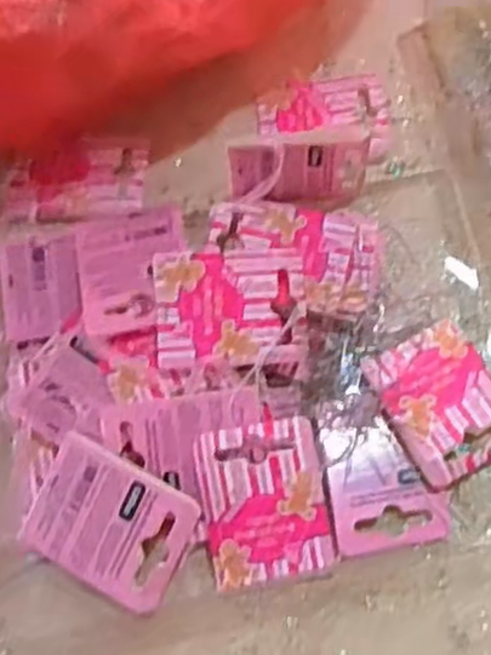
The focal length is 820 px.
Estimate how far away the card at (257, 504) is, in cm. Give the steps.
Edge pixels: (250, 424), (279, 583)
Physical span ≈ 6.0 cm
Span in the image = sqrt((279 - 250)^2 + (583 - 424)^2) = 162 px
Depth = focal length * physical span / span in the image = 820 * 6.0 / 162 = 30.4 cm
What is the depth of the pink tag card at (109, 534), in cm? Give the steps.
Edge pixels: (37, 487), (178, 569)
Physical span ≈ 6.0 cm
Span in the image = sqrt((178 - 37)^2 + (569 - 487)^2) = 163 px
Depth = focal length * physical span / span in the image = 820 * 6.0 / 163 = 30.2 cm
